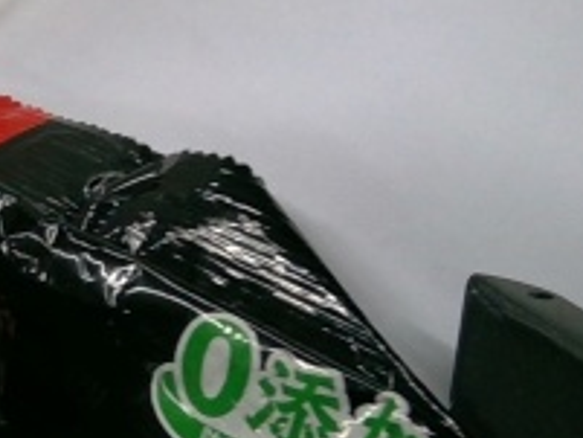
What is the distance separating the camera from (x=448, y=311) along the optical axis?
118mm

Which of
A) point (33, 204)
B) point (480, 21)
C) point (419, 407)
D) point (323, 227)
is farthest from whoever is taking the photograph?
point (480, 21)

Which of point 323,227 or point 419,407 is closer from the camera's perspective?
point 419,407

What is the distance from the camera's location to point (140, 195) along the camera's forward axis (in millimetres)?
100

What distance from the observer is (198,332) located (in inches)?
3.17

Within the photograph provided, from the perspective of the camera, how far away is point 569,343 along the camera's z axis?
74mm

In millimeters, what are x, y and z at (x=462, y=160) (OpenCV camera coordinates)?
(33, -11, 134)

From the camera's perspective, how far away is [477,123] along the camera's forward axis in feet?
0.455

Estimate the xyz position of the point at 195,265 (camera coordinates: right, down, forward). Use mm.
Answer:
(-14, 7, 89)

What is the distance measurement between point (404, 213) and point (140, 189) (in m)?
0.054

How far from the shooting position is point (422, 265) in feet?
0.402

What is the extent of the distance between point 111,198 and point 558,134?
0.291 ft

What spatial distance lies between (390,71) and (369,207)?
0.117 feet

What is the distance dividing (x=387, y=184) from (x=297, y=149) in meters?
0.020

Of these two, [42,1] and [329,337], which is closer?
[329,337]

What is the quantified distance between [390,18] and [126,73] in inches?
2.50

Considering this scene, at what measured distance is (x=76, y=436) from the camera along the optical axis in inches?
3.10

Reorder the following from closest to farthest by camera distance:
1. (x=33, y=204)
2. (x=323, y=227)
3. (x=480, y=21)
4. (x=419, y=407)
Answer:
1. (x=419, y=407)
2. (x=33, y=204)
3. (x=323, y=227)
4. (x=480, y=21)

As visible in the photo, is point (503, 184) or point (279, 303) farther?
point (503, 184)

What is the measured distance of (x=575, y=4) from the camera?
0.503ft

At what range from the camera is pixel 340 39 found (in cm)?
15.4

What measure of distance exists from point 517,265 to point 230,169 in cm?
5.5

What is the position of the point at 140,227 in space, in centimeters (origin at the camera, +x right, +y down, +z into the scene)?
(-2.3, 0.1, 9.3)
